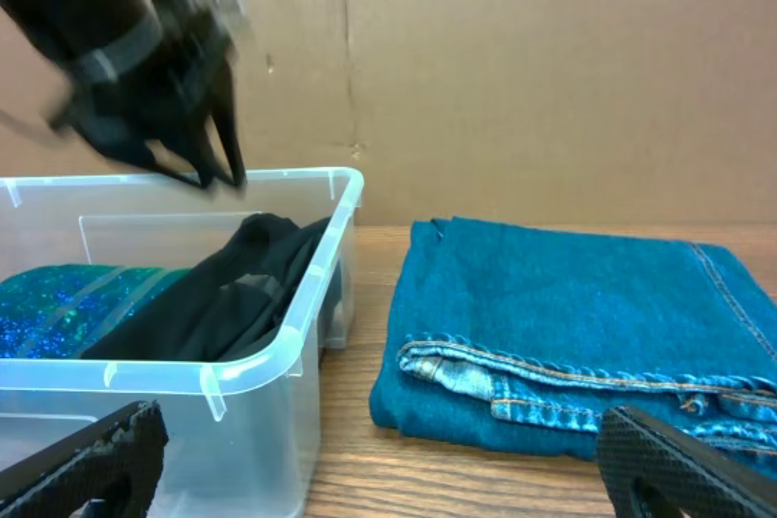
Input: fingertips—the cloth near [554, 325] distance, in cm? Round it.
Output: about 28 cm
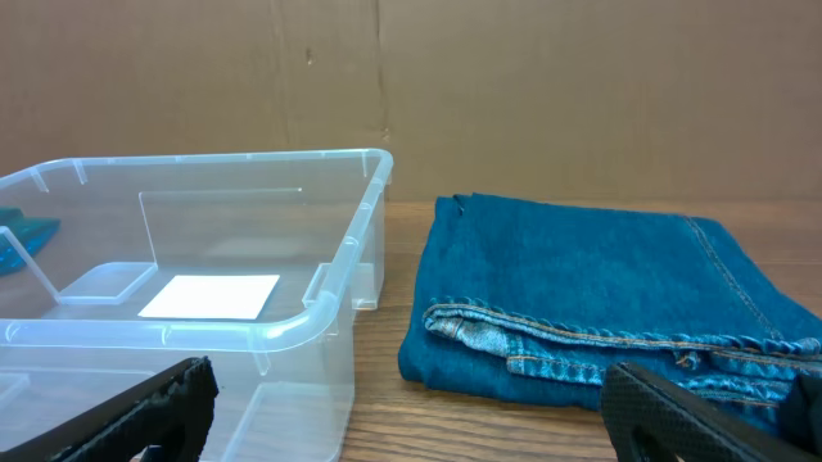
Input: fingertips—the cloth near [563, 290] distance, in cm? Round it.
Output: about 28 cm
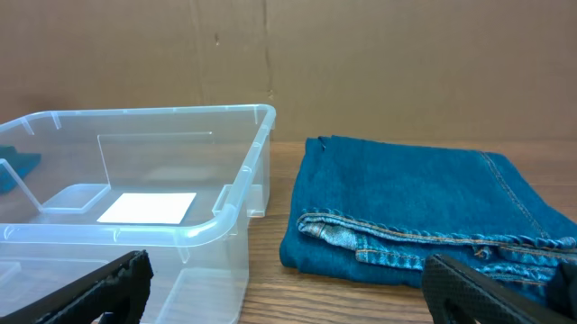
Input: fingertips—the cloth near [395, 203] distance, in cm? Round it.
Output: about 28 cm
